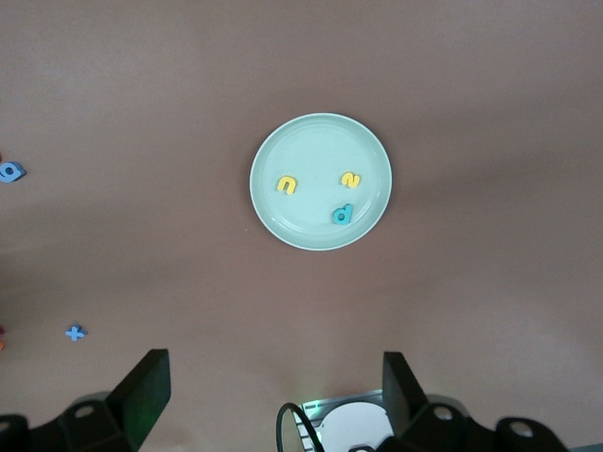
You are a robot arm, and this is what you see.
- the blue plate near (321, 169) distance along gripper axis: 37 centimetres
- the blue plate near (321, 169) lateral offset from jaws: right by 4 centimetres
